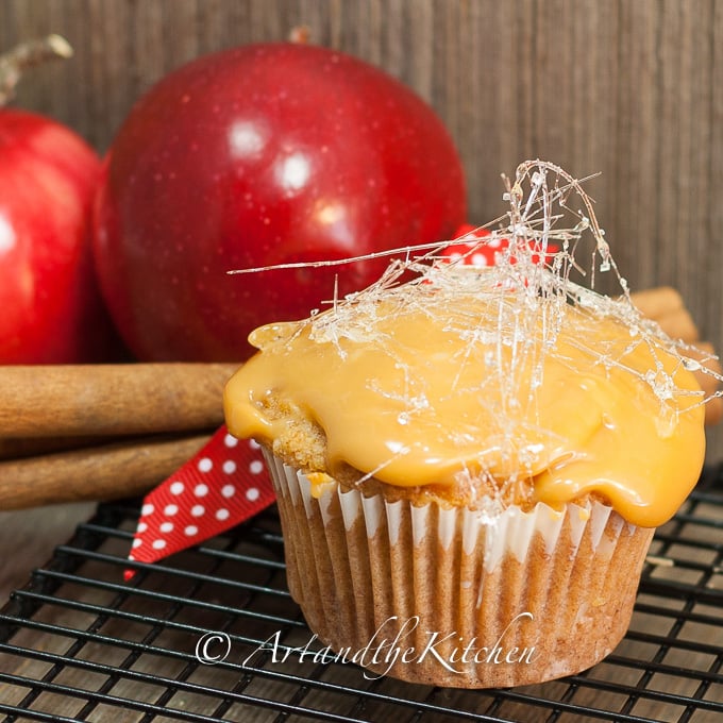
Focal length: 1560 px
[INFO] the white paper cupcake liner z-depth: 25 centimeters
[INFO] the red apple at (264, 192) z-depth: 30 centimeters
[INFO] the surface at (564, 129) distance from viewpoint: 35 centimeters
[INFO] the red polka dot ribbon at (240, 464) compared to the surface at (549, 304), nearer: The surface at (549, 304)
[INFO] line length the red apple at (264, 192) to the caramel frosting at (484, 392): 8 centimeters
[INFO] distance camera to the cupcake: 23 centimeters
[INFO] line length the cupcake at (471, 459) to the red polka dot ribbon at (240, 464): 8 centimeters
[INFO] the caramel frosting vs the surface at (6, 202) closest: The caramel frosting
